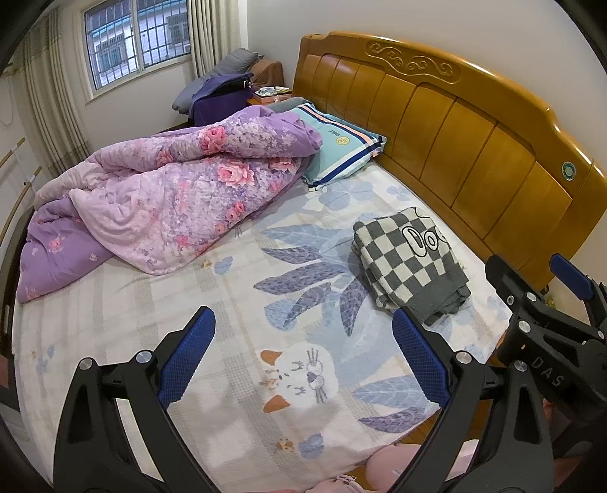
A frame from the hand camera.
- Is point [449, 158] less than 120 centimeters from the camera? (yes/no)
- Yes.
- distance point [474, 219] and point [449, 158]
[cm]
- Approx. 23.7 centimeters.
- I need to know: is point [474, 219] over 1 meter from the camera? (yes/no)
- No.
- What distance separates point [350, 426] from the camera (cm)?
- Approx. 42.0 centimeters.
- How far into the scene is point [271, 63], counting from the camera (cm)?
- Approx. 165.0 centimeters.
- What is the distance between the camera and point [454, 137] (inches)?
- Approx. 24.8 inches.
